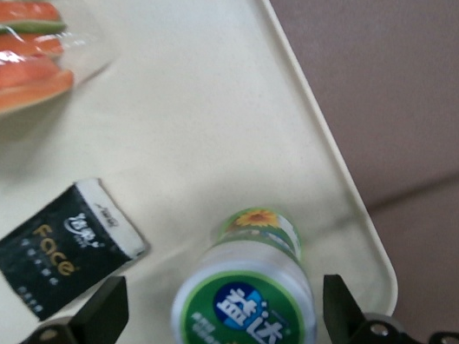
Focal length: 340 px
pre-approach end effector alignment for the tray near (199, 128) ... left by 20 mm; up by 68 mm
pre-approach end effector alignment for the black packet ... left by 93 mm; up by 2 mm
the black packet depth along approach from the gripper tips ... 29 mm
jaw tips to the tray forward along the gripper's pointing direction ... 52 mm
